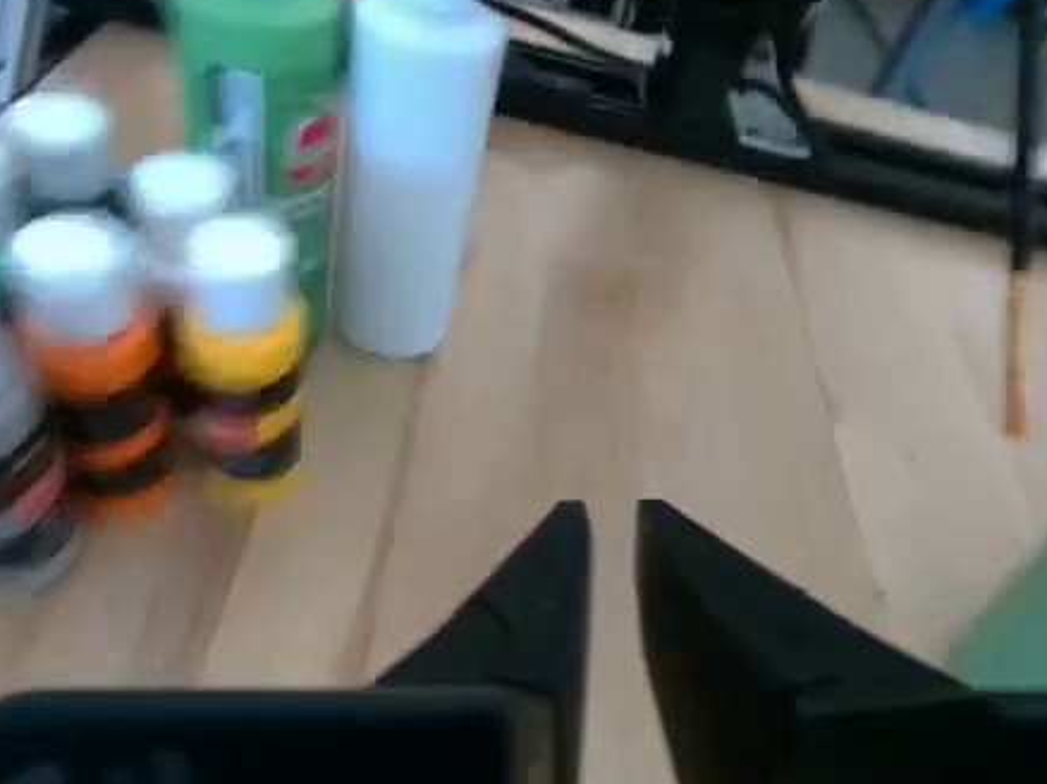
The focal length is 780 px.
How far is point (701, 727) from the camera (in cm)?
7.6
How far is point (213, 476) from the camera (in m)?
0.256
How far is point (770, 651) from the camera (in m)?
0.064
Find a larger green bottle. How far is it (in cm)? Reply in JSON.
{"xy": [254, 13], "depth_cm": 21.7}
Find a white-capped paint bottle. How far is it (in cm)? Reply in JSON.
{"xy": [429, 37], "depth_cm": 23.1}
